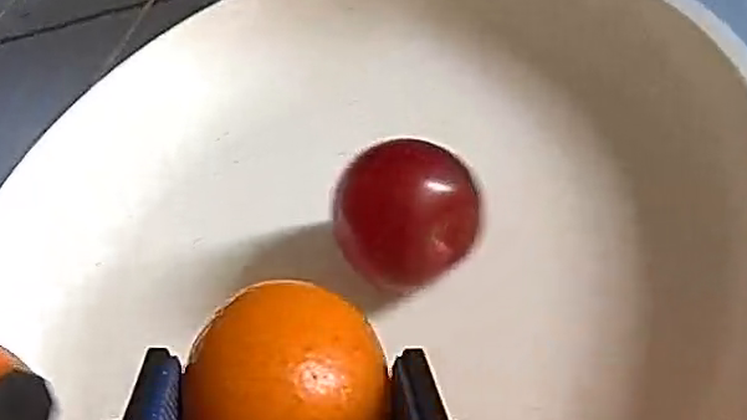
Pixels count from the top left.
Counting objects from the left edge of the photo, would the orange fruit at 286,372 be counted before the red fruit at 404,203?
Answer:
Yes
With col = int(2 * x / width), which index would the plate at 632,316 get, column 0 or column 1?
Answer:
Column 1
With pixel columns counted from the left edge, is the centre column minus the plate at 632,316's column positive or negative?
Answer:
Negative
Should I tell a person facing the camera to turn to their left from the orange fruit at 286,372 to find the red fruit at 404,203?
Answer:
Yes
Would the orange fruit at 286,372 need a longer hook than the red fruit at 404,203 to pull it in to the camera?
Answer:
No
